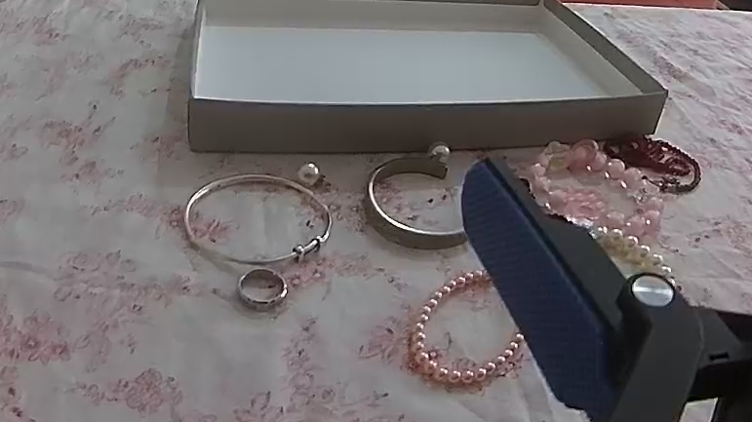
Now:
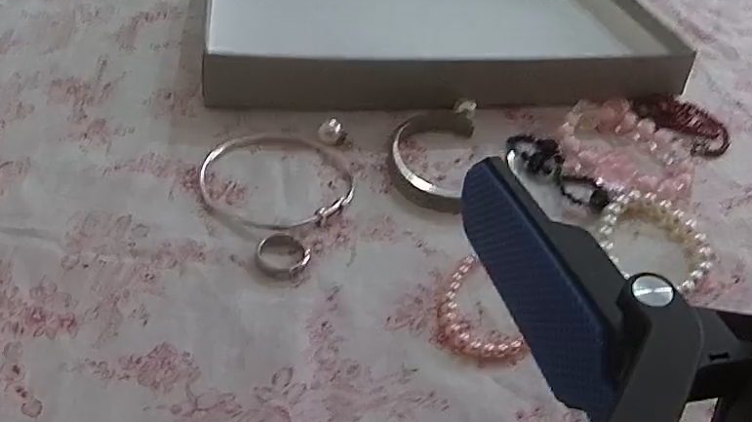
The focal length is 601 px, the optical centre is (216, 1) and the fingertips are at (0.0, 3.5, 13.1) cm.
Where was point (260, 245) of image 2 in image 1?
[241, 280]
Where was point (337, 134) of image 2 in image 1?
[316, 176]
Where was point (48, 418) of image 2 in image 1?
out of view
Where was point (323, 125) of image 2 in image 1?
[302, 167]
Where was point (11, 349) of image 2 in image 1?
[7, 373]
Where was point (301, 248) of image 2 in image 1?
[280, 282]
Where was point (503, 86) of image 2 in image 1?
[478, 129]
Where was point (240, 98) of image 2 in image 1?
[224, 142]
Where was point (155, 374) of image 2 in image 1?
[142, 397]
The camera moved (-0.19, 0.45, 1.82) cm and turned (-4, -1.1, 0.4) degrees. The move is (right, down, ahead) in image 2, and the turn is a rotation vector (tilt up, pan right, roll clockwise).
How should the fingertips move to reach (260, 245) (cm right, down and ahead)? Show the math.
Match in image 1: (241, 280)
Lens distortion: too large to triangulate
Depth ≈ 23.5 cm
Right of the camera ≈ 1.8 cm
Down from the camera ≈ 10.2 cm
From the fingertips = (right, down, depth) - fingertips = (1.8, 10.2, 23.5) - (0.0, 3.5, 13.1) = (1.8, 6.7, 10.4) cm
Between the fingers? no
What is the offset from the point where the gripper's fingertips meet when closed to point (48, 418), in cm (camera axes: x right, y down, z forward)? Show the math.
Match in image 1: out of view, so can't triangulate
Depth ≈ 15.7 cm
Right of the camera ≈ -5.6 cm
Down from the camera ≈ 13.8 cm
From the fingertips = (right, down, depth) - fingertips = (-5.6, 13.8, 15.7) - (0.0, 3.5, 13.1) = (-5.6, 10.3, 2.6) cm
Between the fingers? no
